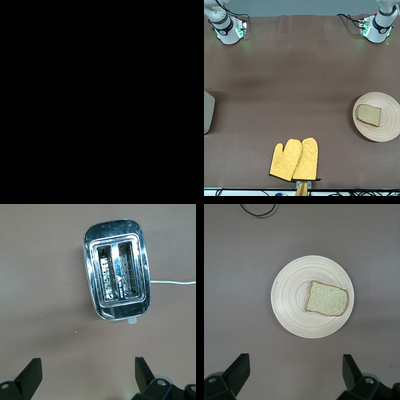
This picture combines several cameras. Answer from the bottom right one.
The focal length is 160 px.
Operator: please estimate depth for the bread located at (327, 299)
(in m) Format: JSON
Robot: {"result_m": 0.578}
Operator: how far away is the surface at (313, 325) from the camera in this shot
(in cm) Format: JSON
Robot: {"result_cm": 60.6}
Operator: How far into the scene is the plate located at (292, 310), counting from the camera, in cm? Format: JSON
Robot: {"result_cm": 60.9}
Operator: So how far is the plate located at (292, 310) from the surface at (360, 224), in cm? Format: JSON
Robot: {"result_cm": 41.3}
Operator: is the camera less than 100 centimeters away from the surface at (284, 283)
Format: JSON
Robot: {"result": true}
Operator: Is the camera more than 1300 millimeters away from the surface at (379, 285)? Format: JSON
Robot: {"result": false}
